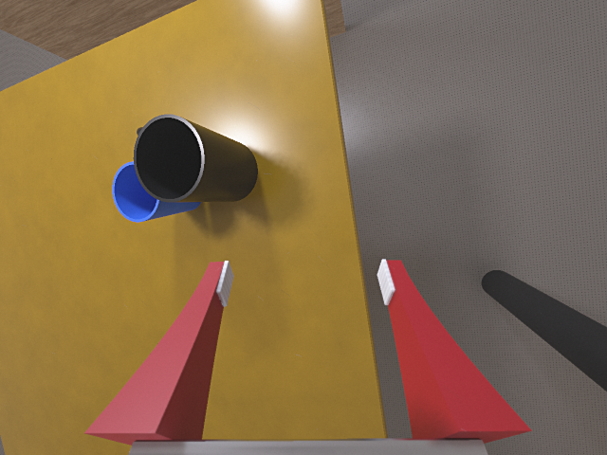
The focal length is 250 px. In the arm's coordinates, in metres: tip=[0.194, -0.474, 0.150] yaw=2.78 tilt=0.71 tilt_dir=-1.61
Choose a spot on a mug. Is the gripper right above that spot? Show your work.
Mug: at (179, 162)
Going straight down, the gripper lands at: (346, 227)
Gap right in the picture ≈ -0.192 m
Gap up in the picture ≈ 0.080 m
Picture right, in the arm's axes = (cos(yaw), sin(yaw)) = (cos(2.78), sin(2.78)) = (-0.935, 0.354)
Picture up, in the arm's axes = (-sin(yaw), cos(yaw)) = (-0.354, -0.935)
Move = gap right × picture right + gap up × picture up = -0.192 × (-0.935, 0.354) + 0.080 × (-0.354, -0.935) = (0.151, -0.143) m
Target = tip + move = (0.194, -0.474) + (0.151, -0.143) = (0.345, -0.617) m
Length of the move = √(0.151² + (-0.143)²) = 0.208 m
Lined up (within 0.02 m)? 0.208 ≥ 0.02, so no
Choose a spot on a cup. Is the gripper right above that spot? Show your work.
Cup: at (139, 200)
Going straight down, the gripper lands at: (346, 227)
Gap right in the picture ≈ -0.250 m
Gap up in the picture ≈ 0.036 m
Picture right, in the arm's axes = (cos(yaw), sin(yaw)) = (cos(2.78), sin(2.78)) = (-0.935, 0.354)
Picture up, in the arm's axes = (-sin(yaw), cos(yaw)) = (-0.354, -0.935)
Move = gap right × picture right + gap up × picture up = -0.250 × (-0.935, 0.354) + 0.036 × (-0.354, -0.935) = (0.221, -0.122) m
Target = tip + move = (0.194, -0.474) + (0.221, -0.122) = (0.415, -0.596) m
Length of the move = √(0.221² + (-0.122)²) = 0.252 m
Lined up (within 0.02 m)? 0.252 ≥ 0.02, so no
